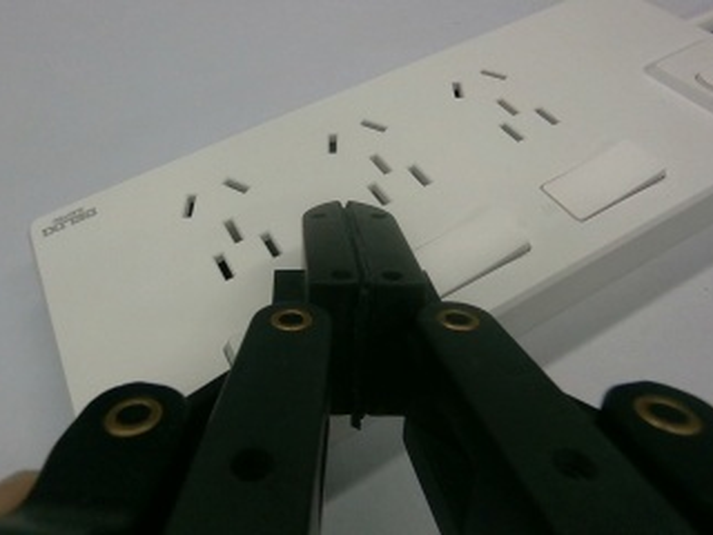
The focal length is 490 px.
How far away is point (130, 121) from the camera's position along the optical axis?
0.191 m

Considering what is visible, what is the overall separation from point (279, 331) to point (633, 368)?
107 millimetres

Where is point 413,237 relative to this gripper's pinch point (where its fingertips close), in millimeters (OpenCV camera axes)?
(15, -10, 12)

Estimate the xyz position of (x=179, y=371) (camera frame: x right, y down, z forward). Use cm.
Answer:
(-3.8, 2.2, 10.2)

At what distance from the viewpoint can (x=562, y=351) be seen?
138mm

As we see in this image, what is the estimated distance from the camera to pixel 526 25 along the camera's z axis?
0.578 ft

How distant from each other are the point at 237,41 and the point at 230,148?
0.109 metres

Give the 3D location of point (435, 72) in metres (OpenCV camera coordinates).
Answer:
(0.026, -0.064, 0.162)

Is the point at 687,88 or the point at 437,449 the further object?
the point at 687,88

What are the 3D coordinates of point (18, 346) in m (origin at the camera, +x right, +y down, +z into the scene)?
(-0.100, 0.024, 0.134)

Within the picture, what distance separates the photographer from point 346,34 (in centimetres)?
22.2

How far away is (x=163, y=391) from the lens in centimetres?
6.4

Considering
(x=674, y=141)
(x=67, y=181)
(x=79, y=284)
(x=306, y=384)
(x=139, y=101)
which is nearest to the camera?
(x=306, y=384)

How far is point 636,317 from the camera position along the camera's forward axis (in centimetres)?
14.4

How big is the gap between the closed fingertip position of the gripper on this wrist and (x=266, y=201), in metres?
0.035

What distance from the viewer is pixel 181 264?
0.117 metres

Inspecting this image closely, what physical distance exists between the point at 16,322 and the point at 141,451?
11.5cm

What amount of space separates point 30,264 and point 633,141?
0.623 ft

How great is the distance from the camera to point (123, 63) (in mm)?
214

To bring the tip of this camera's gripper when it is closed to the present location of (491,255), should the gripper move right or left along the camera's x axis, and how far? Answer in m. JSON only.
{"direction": "right", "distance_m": 0.033}

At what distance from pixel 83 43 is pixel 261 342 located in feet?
0.752

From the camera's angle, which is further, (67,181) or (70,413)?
(67,181)

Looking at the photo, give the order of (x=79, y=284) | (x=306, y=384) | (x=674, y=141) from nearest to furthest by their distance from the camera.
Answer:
(x=306, y=384) → (x=79, y=284) → (x=674, y=141)

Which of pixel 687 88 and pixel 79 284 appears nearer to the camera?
pixel 79 284

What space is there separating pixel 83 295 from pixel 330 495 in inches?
3.06

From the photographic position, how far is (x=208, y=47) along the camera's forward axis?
220 millimetres

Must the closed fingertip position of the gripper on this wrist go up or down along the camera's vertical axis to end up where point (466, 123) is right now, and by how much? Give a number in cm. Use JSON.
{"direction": "up", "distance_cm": 4.5}
